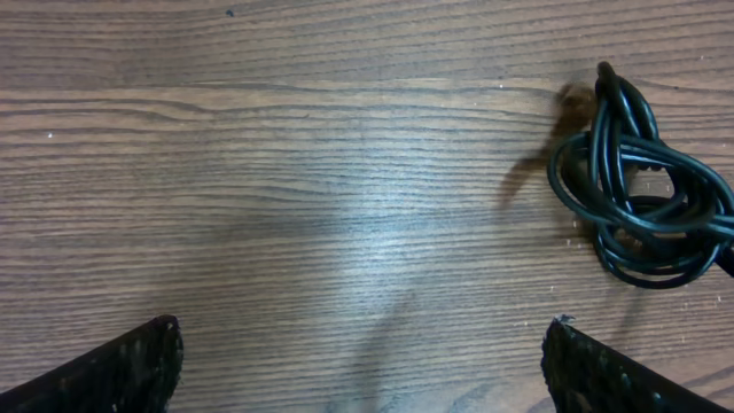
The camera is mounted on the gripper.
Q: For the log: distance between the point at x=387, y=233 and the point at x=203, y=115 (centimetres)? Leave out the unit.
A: 11.0
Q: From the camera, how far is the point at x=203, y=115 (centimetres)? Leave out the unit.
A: 18.6
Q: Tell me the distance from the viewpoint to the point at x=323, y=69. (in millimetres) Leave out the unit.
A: 197
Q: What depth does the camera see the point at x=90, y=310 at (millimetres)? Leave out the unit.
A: 171
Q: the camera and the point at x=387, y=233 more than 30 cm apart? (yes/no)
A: no
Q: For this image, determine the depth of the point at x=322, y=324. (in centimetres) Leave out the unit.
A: 18.4
